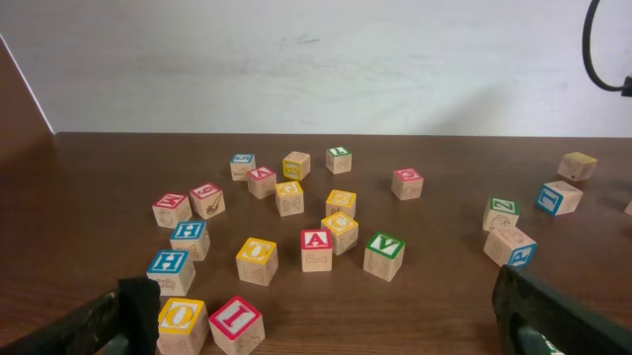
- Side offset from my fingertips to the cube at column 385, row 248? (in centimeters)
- Should be 7 centimeters right.
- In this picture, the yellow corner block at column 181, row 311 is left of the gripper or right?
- Left, as far as I can tell.
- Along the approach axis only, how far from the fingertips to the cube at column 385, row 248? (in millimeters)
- It's 176 millimeters.
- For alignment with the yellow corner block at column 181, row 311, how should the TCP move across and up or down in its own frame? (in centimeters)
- Shift 10 centimeters left and 13 centimeters down.
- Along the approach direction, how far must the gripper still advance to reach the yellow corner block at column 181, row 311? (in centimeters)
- Around 11 centimeters forward.
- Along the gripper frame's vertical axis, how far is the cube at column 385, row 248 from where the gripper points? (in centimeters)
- The gripper should go 12 centimeters down.
